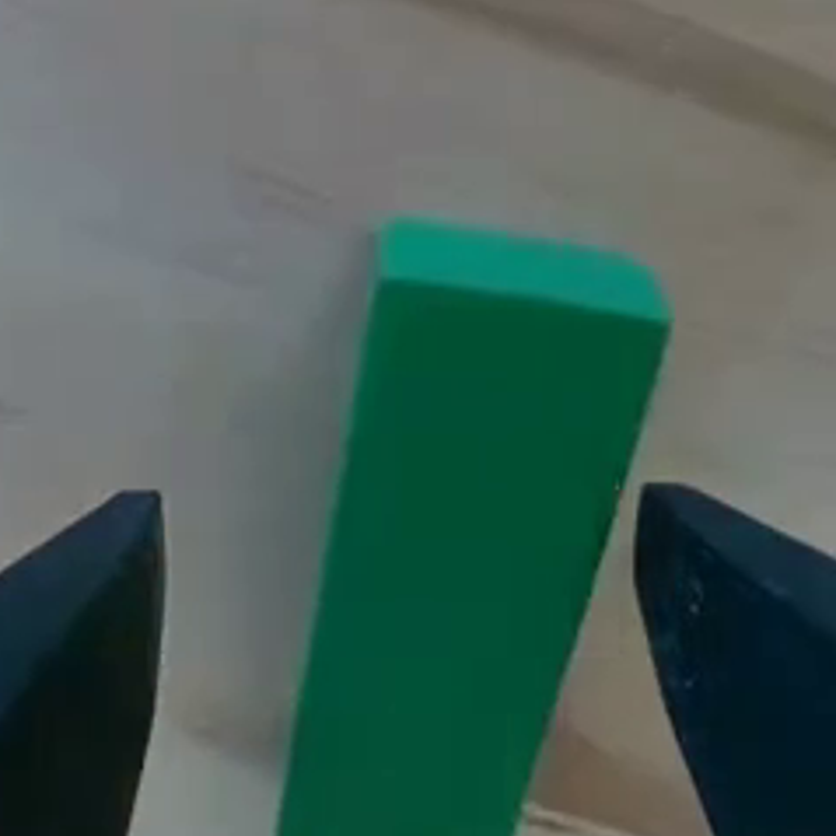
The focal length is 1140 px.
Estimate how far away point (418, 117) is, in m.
0.100
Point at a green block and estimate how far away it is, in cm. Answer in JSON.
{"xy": [519, 323], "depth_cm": 9.5}
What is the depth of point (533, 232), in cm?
10.3
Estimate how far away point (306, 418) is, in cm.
11.3
